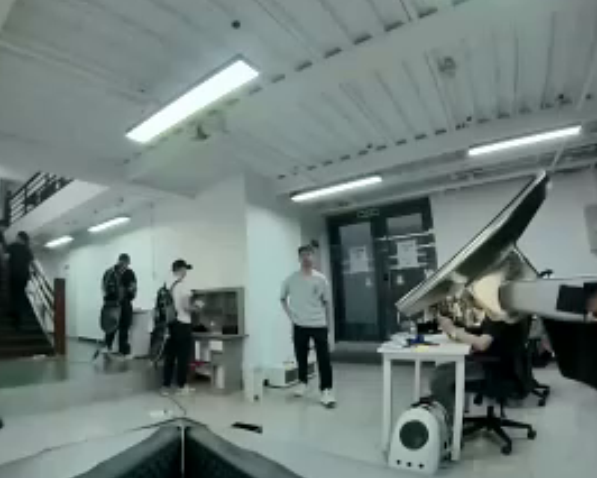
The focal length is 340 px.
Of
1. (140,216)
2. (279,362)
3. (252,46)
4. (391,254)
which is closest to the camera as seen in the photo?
(252,46)

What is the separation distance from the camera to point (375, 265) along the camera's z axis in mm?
6119

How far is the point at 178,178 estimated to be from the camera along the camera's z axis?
4315 mm

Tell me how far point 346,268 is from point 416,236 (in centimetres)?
129.8

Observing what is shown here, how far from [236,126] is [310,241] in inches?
120.20

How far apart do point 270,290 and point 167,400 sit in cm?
194.8

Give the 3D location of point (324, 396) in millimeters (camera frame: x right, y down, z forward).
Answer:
(333, 1626, 3465)

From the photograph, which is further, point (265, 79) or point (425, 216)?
point (425, 216)

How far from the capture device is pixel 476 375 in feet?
8.06

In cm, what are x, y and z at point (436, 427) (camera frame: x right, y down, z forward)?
(89.5, 110.2, 196.3)

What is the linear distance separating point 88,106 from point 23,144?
0.97 m

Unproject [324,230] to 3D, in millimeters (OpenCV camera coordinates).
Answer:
(471, -163, 6393)

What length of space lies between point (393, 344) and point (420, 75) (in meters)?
2.19

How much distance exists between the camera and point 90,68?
2.01m

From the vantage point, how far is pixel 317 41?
2.32 metres

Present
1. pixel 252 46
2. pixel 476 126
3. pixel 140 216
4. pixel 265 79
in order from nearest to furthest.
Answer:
pixel 252 46, pixel 265 79, pixel 476 126, pixel 140 216

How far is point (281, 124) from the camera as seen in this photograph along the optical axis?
3455mm

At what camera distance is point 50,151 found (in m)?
2.87

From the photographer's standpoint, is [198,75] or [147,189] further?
[147,189]

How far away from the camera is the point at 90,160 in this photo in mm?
3298

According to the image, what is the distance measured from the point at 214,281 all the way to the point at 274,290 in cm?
83.5

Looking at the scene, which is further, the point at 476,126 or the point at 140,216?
the point at 140,216

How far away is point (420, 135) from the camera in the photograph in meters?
4.11
